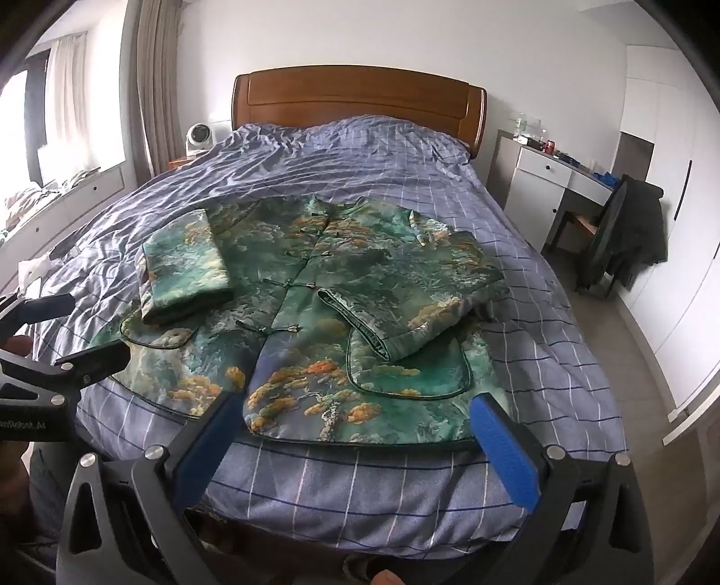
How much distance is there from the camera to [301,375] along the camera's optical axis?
0.28 m

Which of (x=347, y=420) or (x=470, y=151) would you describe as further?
(x=470, y=151)

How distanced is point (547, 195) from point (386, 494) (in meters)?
1.91

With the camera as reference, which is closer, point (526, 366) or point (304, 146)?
point (526, 366)

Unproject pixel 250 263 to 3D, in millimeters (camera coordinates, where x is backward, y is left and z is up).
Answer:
(-436, 173, 81)

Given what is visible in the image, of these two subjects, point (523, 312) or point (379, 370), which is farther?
point (523, 312)

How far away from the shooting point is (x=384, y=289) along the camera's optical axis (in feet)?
1.24

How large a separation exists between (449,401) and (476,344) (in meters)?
0.10

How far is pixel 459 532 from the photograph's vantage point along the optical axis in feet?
0.66

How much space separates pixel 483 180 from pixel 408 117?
0.76 m

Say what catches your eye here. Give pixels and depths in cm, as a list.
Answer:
- checked duvet (405,149): 130.7 cm

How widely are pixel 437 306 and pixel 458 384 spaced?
0.11 m

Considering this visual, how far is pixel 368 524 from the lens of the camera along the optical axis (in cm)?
21.4

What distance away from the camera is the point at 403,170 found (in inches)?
43.17

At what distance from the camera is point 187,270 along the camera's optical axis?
1.263 feet

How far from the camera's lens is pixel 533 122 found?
54.47 inches

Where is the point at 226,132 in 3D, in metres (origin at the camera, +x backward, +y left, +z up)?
(-1.863, 1.121, 1.560)

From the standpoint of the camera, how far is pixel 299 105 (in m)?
1.55
